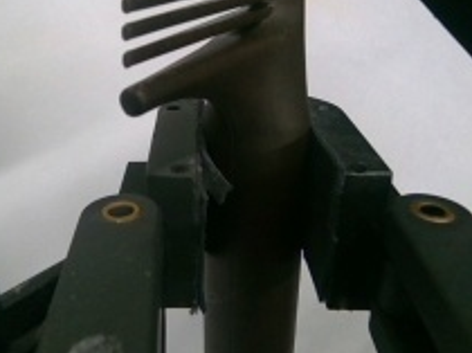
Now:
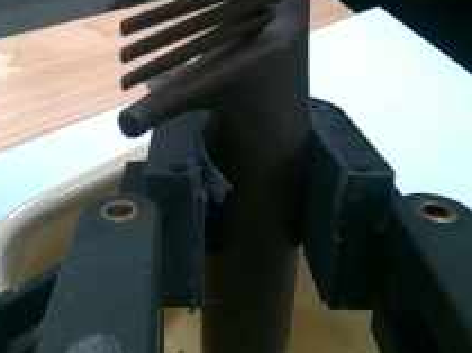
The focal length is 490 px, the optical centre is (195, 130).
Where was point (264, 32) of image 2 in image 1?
moved
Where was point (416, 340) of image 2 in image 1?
on the gripper
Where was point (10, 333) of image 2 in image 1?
on the gripper
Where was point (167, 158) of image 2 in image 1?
on the gripper
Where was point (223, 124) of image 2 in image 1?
on the gripper
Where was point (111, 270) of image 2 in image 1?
on the gripper
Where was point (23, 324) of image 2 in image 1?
on the gripper
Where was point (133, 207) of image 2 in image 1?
on the gripper
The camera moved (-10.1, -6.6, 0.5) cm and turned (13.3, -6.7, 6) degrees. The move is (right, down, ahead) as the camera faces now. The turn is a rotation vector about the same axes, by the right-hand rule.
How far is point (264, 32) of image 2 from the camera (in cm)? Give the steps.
Same point in image 1: it moved, so can't triangulate
Depth ~ 8.6 cm
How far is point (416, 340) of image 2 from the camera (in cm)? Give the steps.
Same point in image 1: it moves with the camera, so can't triangulate
Depth ~ 7.0 cm
